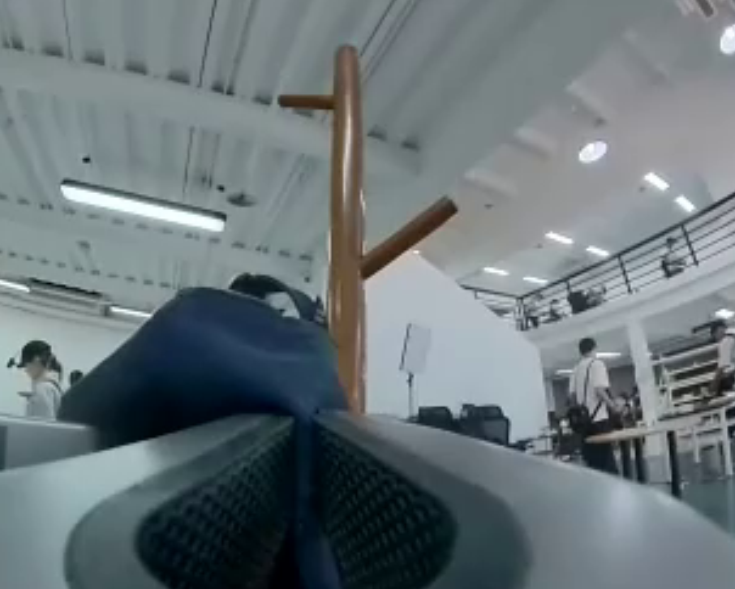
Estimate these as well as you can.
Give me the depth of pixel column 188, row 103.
About 167.4 cm
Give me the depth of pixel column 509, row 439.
About 467.1 cm
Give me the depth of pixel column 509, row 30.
About 148.4 cm
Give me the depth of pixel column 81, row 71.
About 138.5 cm
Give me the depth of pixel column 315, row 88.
About 179.8 cm
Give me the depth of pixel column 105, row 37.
About 128.4 cm
